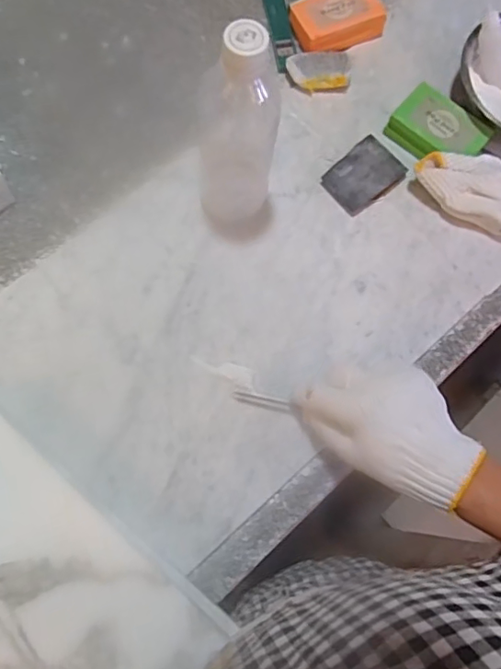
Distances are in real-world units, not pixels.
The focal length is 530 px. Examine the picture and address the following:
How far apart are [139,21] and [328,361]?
1.450 feet

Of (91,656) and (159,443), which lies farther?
(159,443)

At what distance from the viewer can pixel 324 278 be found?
51.3cm

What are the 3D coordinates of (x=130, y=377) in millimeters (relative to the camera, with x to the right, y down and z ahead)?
(-111, 39, 488)

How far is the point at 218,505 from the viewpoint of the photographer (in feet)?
1.50

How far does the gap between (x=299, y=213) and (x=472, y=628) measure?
0.39 m

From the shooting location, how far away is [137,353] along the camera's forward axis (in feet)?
1.62

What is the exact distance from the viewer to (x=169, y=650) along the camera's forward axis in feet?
1.33

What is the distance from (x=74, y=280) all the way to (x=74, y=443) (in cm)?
15.1

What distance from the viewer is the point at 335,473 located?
0.48 meters

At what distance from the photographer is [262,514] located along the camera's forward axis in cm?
46.6

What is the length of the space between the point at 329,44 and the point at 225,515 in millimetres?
496

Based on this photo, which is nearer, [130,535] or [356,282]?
[130,535]

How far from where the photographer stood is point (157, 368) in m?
0.49

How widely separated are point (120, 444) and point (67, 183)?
271mm

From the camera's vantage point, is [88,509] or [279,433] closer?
[88,509]

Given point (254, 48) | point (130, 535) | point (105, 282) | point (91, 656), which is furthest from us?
point (105, 282)

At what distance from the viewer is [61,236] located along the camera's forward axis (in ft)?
1.71

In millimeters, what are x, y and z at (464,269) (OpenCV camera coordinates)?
(213, -65, 528)

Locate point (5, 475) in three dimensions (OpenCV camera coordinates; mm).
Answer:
(-194, 111, 423)

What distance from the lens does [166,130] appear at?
55.6 centimetres

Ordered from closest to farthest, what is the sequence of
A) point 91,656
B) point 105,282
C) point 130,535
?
1. point 91,656
2. point 130,535
3. point 105,282

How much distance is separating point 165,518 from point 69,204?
0.32 meters
